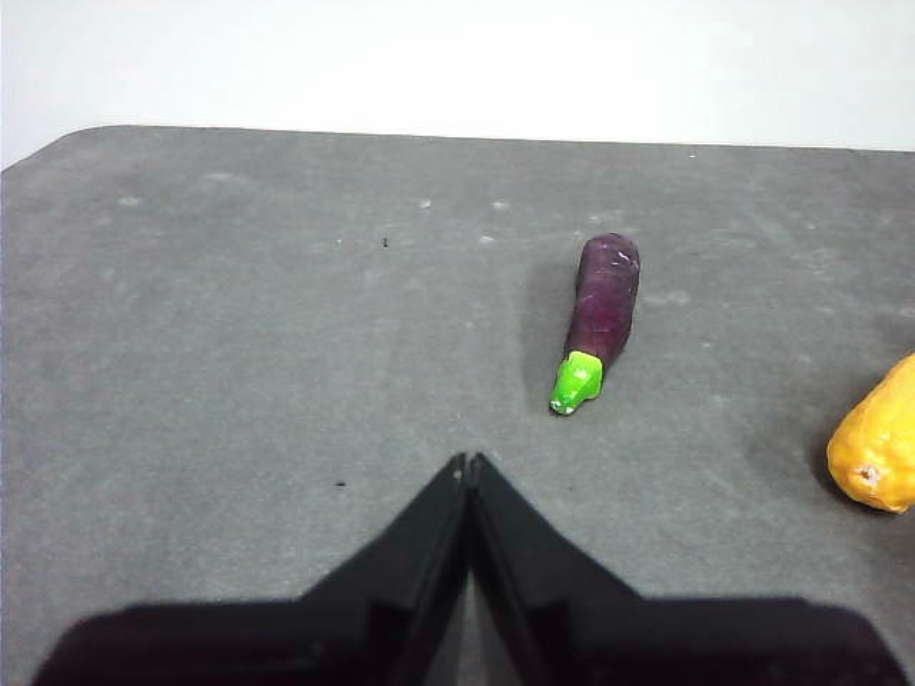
Question: Robot, how far forward along the tool axis is the eggplant located at (601, 319) from your fingertips?
Answer: ~21.5 cm

Question: Robot, how far forward along the tool axis is the yellow vegetable located at (879, 445) from your fingertips?
Answer: ~12.1 cm

Question: To center the gripper on the eggplant located at (601, 319), go left or right?
Answer: Right

Question: how far sideways is the yellow vegetable located at (879, 445) from the tool tip
Answer: 16.9 cm right

